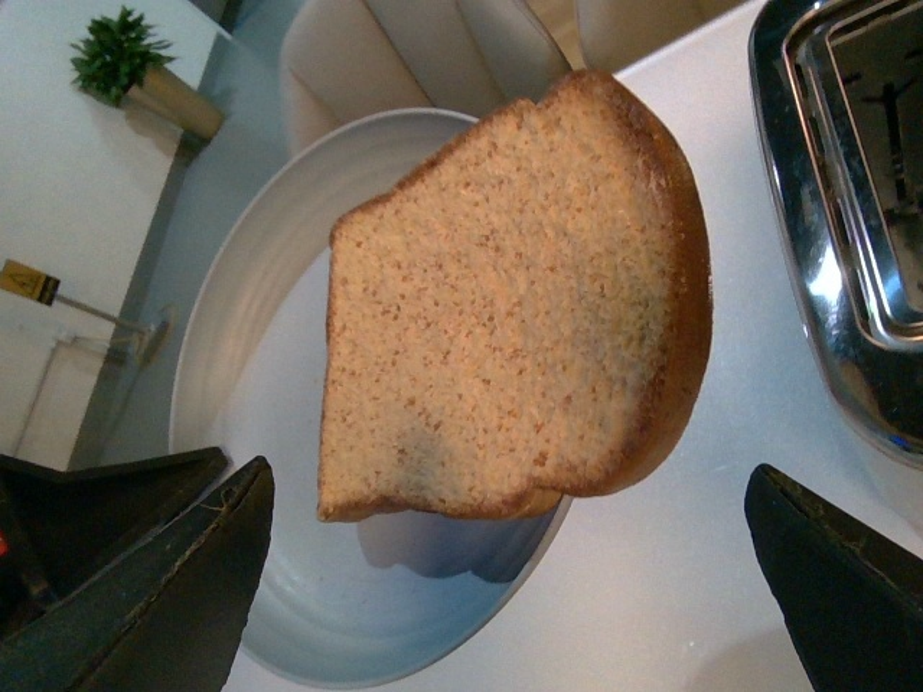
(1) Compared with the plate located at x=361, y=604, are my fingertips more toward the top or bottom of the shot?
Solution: The fingertips are nearer the top of the shot than the plate located at x=361, y=604.
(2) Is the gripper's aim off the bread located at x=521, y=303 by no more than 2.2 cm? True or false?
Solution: true
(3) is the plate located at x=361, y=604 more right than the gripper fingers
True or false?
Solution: false
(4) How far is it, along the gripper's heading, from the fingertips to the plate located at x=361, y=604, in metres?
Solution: 0.051 m in the pointing direction.
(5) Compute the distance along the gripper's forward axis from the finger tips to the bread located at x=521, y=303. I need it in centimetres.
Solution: Still 5.8 cm.
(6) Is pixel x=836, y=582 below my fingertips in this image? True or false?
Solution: True.
